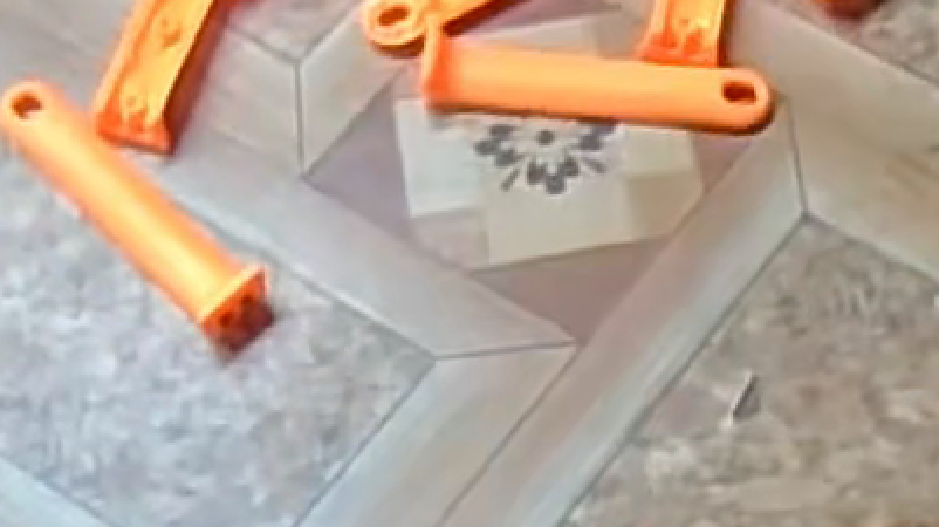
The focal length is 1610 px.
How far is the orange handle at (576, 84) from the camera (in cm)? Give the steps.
Edge pixels: (420, 70), (773, 110)
True size ≈ 7.8 cm
Apparent size = √((773 − 420)² + (110 − 70)²) = 355 px
Distance from the camera = focal length × true size / apparent size = 1610 × 7.8 / 355 = 35.4 cm
